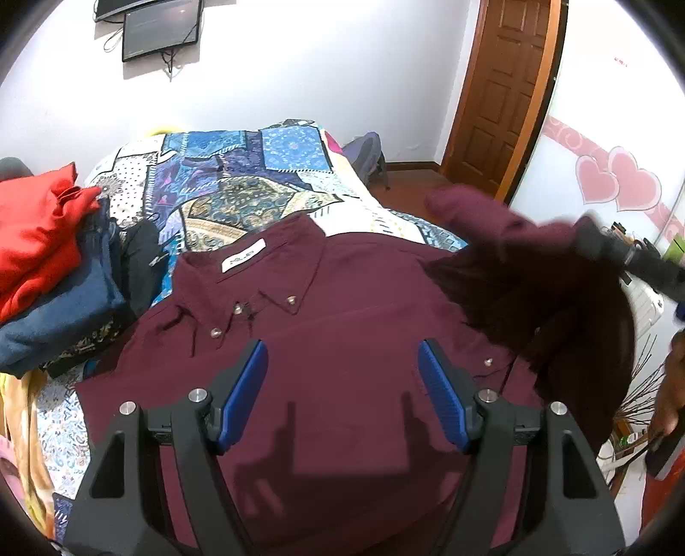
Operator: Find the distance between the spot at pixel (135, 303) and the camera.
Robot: 26.8 centimetres
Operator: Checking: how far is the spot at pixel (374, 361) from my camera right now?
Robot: 18.5 centimetres
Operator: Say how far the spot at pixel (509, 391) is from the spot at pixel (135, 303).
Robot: 42.3 centimetres
